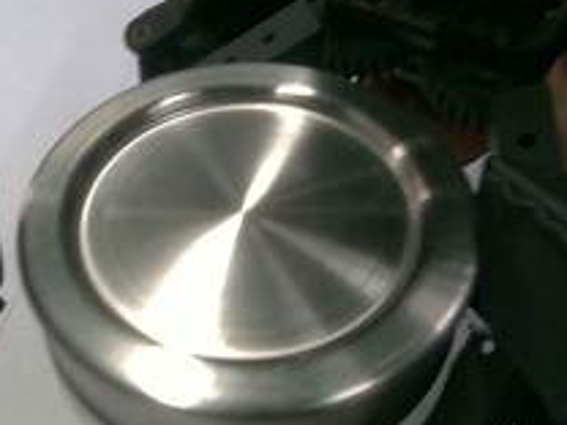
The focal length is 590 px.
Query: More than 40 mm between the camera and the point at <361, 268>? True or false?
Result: true
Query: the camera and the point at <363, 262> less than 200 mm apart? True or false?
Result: true
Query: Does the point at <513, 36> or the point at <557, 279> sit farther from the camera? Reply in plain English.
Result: The point at <513, 36> is deeper.
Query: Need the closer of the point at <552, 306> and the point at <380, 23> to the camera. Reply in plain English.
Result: The point at <552, 306>, I think.
